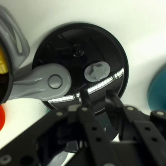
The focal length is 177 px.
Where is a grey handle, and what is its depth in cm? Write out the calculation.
Position in the image: (42, 84)
Edges: (34, 68), (42, 100)
Size in the image = sqrt((42 - 34)^2 + (100 - 68)^2) = 33 px
Physical size ≈ 4.0 cm
Depth = focal length * physical size / size in the image = 177 * 4.0 / 33 = 21.5 cm
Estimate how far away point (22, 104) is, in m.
0.27
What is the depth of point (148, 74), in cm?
26.4
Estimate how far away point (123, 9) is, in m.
0.21
